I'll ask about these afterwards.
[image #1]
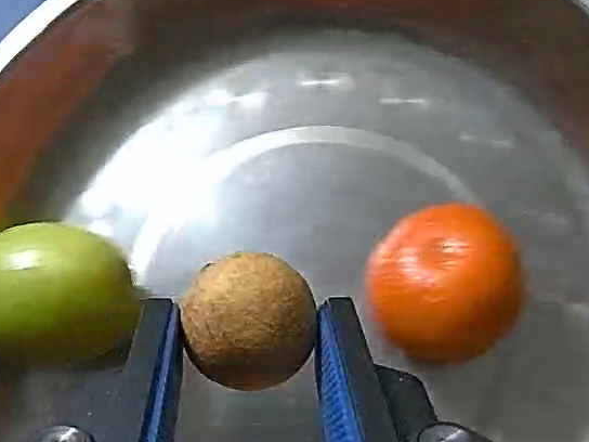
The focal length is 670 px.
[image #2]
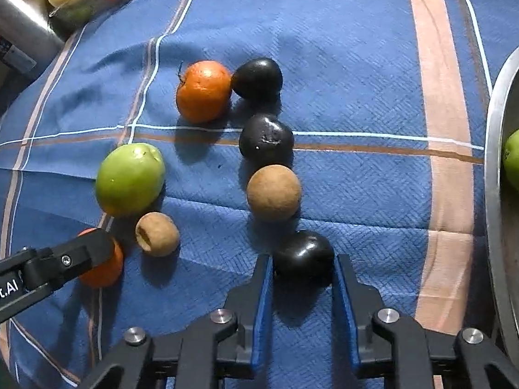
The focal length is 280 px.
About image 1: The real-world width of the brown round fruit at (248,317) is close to 2.4 cm.
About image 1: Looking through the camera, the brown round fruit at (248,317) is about 11.0 cm away.
